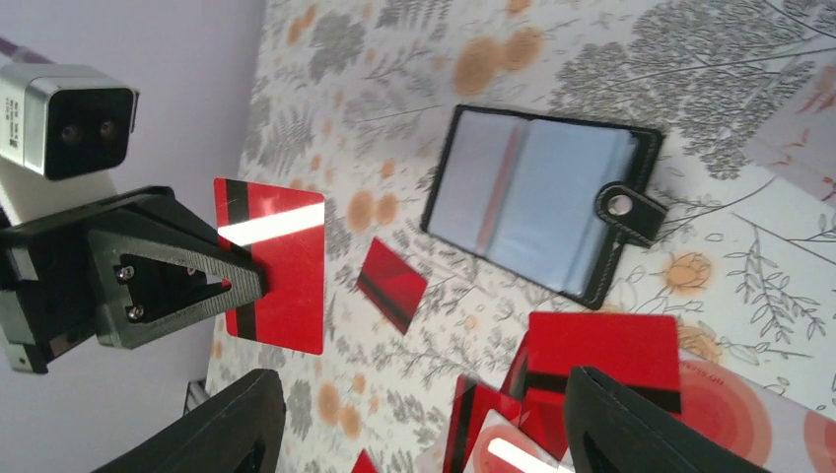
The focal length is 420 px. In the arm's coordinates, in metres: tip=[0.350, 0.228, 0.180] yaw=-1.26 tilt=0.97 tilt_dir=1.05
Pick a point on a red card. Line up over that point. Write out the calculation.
Red card: pixel (271, 217)
Spot straight below the gripper: (671, 355)
Error right in the image: about -0.109 m
Error up in the image: about 0.065 m
Image right, in the arm's axes = (cos(yaw), sin(yaw)) = (cos(-1.26), sin(-1.26)) = (0.306, -0.952)
Image up, in the arm's axes = (-sin(yaw), cos(yaw)) = (0.952, 0.306)
Move = error right * image right + error up * image up = -0.109 * (0.306, -0.952) + 0.065 * (0.952, 0.306) = (0.029, 0.124) m
Goal = tip + move = (0.350, 0.228) + (0.029, 0.124) = (0.379, 0.352) m
Length of the move = sqrt(0.029^2 + 0.124^2) = 0.127 m
Lined up already (within 0.02 m)? 0.127 >= 0.02, so no
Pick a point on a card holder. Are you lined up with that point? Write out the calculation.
Card holder: pixel (538, 204)
Spot straight below the gripper: (671, 355)
Error right in the image: about -0.060 m
Error up in the image: about 0.090 m
Image right, in the arm's axes = (cos(yaw), sin(yaw)) = (cos(-1.26), sin(-1.26)) = (0.306, -0.952)
Image up, in the arm's axes = (-sin(yaw), cos(yaw)) = (0.952, 0.306)
Move = error right * image right + error up * image up = -0.060 * (0.306, -0.952) + 0.090 * (0.952, 0.306) = (0.067, 0.085) m
Goal = tip + move = (0.350, 0.228) + (0.067, 0.085) = (0.417, 0.313) m
Length of the move = sqrt(0.067^2 + 0.085^2) = 0.108 m
Lined up (within 0.02 m)? 0.108 >= 0.02, so no
